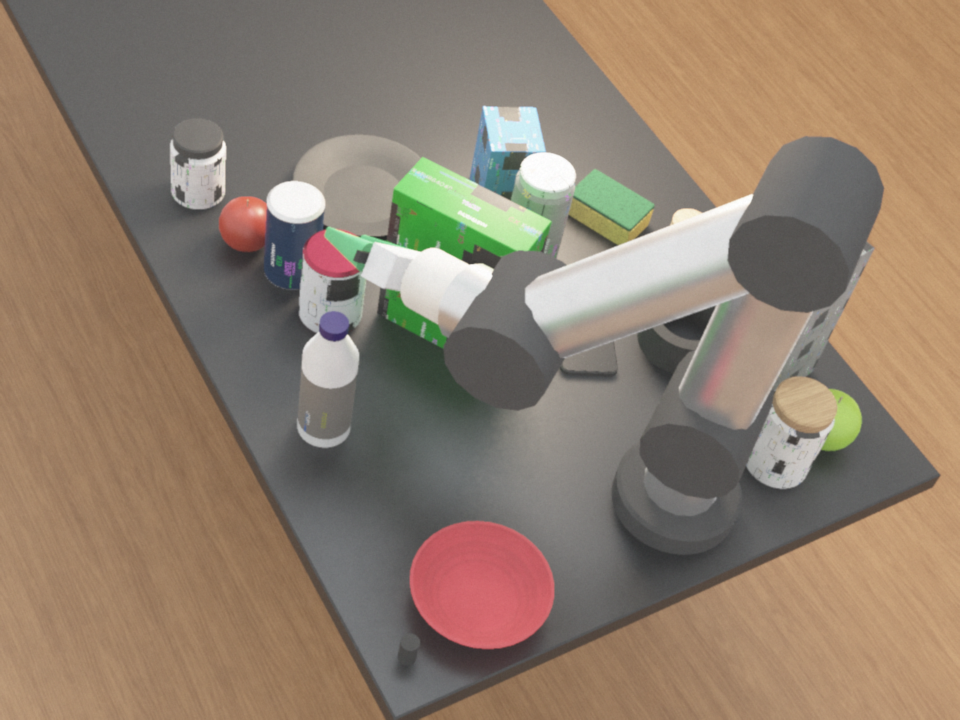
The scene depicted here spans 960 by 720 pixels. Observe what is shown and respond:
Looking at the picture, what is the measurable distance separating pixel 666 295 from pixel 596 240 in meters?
0.57

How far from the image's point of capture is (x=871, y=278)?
2827mm

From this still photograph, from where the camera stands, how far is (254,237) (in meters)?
1.76

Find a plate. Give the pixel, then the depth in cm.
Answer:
(356, 180), 189.5 cm

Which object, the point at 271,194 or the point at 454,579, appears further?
the point at 271,194

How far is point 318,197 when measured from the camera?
1.70 metres

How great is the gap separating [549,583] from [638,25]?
6.404 ft

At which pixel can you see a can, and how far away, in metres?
(329, 283), 1.659 metres

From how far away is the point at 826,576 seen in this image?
93.91 inches

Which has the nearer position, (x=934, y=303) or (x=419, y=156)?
(x=419, y=156)

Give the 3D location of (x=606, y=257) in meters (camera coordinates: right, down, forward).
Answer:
(0.116, -0.094, 1.370)

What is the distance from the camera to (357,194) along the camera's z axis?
1.88 meters

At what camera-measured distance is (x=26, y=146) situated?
273.2cm

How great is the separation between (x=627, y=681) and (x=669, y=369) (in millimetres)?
647

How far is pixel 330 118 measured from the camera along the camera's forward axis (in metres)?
1.97

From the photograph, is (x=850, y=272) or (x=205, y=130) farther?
(x=205, y=130)

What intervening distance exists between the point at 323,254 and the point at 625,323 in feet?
1.44

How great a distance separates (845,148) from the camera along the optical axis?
129.7cm

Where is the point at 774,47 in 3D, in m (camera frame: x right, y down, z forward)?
(0.639, -0.678, 3.233)
